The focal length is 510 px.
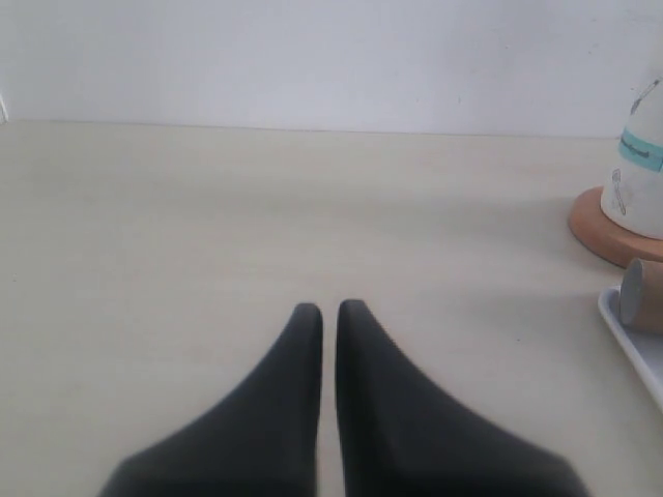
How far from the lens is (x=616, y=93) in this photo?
0.65 metres

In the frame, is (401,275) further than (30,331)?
Yes

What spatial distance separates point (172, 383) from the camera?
32.7 cm

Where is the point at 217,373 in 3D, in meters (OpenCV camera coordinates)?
(-0.073, 0.096, 0.334)

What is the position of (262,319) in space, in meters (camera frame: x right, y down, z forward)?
(-0.049, 0.070, 0.377)

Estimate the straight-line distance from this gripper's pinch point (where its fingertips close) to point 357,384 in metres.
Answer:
0.04

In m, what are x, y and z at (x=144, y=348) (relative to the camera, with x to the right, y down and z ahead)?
(-0.127, 0.084, 0.352)

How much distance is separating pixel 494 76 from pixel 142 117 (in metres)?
0.46

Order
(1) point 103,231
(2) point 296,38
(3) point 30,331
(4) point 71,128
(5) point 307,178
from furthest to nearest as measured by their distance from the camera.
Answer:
1. (4) point 71,128
2. (2) point 296,38
3. (5) point 307,178
4. (1) point 103,231
5. (3) point 30,331

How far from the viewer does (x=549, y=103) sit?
654 millimetres

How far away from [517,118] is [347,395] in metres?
0.64

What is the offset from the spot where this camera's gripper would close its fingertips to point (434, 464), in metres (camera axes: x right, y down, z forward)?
(0.010, -0.006, -0.065)

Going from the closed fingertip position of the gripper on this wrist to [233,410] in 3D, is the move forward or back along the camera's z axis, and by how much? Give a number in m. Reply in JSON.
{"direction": "back", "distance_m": 0.049}

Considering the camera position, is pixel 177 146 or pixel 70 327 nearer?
pixel 70 327

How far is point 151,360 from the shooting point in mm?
342

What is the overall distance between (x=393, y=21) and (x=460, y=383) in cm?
43.8

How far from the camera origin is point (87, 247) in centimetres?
45.1

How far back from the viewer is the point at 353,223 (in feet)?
1.61

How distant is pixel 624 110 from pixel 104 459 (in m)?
0.68

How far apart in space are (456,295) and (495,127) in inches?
13.74

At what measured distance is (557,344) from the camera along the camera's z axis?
1.182 feet

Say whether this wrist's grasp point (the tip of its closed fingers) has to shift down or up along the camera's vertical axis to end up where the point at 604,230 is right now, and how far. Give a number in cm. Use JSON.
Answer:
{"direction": "up", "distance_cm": 2.8}

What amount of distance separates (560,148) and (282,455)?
669mm

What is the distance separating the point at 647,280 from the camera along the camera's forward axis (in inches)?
13.69

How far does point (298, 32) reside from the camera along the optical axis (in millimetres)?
613

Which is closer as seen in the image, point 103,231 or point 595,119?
point 103,231

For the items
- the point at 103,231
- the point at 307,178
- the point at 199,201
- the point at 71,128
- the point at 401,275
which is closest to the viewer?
the point at 401,275
